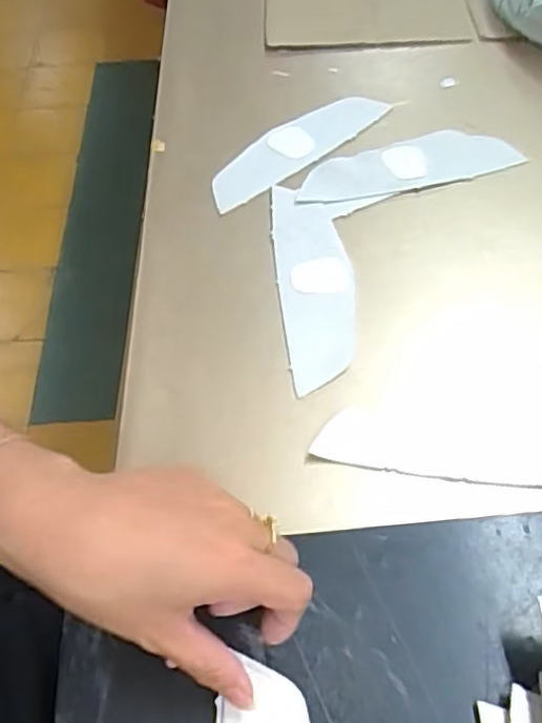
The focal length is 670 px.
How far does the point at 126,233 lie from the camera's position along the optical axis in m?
1.52

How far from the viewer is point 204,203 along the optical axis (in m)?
0.55

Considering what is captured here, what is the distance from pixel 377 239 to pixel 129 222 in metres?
1.09

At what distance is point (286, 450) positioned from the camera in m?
0.41

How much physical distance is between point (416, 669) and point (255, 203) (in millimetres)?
361

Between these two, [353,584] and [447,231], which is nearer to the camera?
[353,584]

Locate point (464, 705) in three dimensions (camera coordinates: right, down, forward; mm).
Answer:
(91, 161, 311)

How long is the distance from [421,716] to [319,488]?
0.13 meters

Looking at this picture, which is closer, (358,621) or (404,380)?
(358,621)

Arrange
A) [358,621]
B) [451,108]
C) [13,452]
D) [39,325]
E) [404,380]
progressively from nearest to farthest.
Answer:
[13,452] → [358,621] → [404,380] → [451,108] → [39,325]

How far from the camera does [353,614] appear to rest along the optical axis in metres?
0.34

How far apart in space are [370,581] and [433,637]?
0.04 metres

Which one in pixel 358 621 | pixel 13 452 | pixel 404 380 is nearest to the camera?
pixel 13 452

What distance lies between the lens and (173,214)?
0.55m

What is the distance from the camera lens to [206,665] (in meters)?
0.29

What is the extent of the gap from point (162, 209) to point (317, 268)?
0.481 ft

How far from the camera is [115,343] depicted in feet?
4.86

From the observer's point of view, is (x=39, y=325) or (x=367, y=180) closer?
(x=367, y=180)

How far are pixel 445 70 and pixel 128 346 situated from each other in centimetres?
40.4

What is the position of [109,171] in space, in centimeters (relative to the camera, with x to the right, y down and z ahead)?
(-36.3, -42.8, 151.6)

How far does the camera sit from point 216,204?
1.800ft

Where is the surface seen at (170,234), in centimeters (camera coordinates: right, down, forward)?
(-8.0, -10.2, 53.9)

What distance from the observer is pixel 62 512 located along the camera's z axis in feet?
0.90
